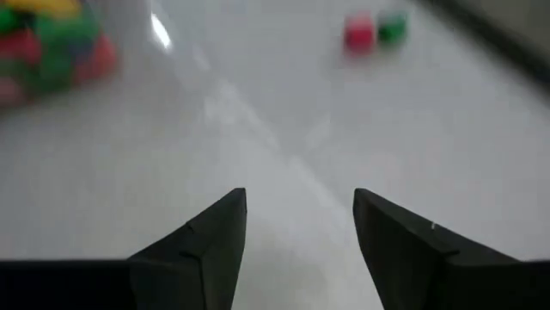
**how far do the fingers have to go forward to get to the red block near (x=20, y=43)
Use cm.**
Estimated 23.2 cm.

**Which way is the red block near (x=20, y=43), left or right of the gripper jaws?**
Left, that's it.

